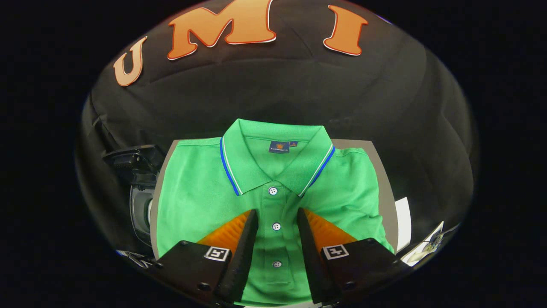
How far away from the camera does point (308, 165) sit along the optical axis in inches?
6.31

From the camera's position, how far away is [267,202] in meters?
0.14

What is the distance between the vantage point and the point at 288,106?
0.54 metres

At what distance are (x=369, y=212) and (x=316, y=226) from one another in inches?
3.23

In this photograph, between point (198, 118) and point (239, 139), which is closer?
point (239, 139)

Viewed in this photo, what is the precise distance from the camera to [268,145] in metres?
0.19

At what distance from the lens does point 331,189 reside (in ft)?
0.47

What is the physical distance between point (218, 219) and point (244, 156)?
0.09 meters

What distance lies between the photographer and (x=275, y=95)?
494 millimetres

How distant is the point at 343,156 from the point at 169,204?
0.25m

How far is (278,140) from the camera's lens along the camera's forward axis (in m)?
0.19

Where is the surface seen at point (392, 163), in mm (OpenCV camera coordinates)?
(978, 73, 856)

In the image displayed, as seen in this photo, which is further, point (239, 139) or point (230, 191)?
point (239, 139)

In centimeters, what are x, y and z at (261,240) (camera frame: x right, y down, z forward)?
(-1.5, 9.4, 10.9)

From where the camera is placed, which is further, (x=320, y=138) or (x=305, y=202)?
(x=320, y=138)

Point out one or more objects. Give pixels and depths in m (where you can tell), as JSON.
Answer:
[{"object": "folded green polo shirt", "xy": [197, 192], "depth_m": 0.138}, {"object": "printed sheet", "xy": [403, 222]}, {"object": "grey table", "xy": [386, 201], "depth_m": 0.156}, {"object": "washing machine", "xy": [139, 201]}]

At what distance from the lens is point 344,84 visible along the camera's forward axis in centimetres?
43.5

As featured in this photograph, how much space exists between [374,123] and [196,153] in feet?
2.76
